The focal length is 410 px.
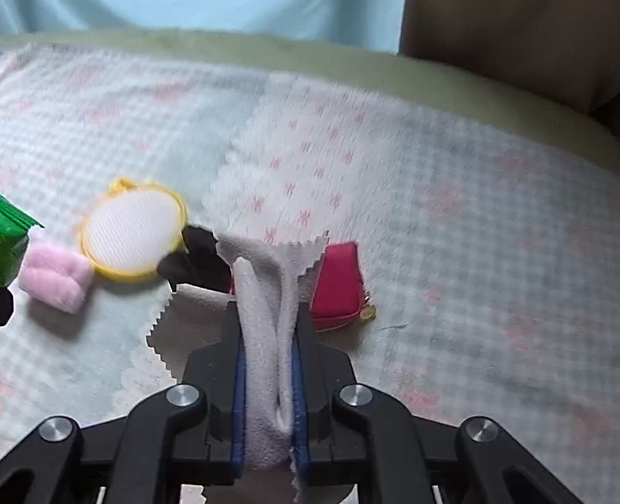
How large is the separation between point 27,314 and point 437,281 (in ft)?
1.228

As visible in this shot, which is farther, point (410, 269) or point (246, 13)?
point (246, 13)

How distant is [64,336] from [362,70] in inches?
18.60

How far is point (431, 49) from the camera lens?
1.825 ft

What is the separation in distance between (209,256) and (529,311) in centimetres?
28.1

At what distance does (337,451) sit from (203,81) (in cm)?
50.6

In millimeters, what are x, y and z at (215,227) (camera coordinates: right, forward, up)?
(-86, 371, 22)

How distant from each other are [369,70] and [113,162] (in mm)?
348

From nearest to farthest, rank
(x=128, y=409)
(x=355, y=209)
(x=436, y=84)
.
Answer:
(x=128, y=409) → (x=355, y=209) → (x=436, y=84)

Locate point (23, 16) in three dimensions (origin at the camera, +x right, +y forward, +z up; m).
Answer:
(-0.800, 0.804, 0.655)

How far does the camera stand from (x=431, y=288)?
0.343 metres

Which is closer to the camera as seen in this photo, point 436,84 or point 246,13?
point 436,84

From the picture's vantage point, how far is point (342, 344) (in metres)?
0.318

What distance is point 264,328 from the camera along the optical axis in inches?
4.14

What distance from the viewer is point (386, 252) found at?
14.26 inches

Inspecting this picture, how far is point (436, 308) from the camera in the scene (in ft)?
1.092

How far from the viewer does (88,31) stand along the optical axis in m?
0.595

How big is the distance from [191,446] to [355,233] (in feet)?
1.025

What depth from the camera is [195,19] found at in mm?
770

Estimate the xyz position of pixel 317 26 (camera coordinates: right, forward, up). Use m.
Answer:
(0.024, 0.744, 0.454)

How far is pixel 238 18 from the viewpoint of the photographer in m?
0.756

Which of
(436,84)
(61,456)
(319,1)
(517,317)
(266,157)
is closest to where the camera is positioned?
(61,456)

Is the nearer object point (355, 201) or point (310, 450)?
point (310, 450)
